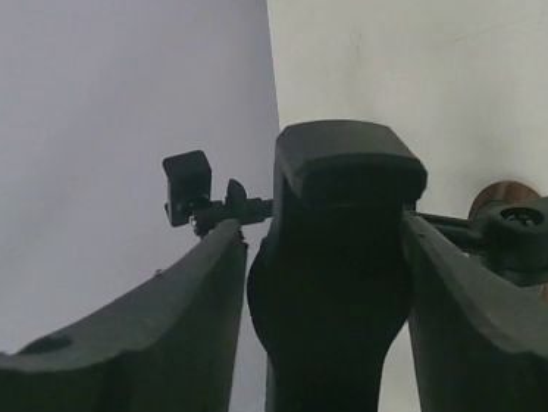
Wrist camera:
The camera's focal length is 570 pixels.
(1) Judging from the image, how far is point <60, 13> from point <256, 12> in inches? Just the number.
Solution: 10.8
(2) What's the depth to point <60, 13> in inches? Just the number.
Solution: 30.9
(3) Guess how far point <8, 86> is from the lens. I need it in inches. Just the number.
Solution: 30.6
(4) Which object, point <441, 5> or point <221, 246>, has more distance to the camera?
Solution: point <441, 5>
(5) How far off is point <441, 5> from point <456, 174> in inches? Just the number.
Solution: 5.0
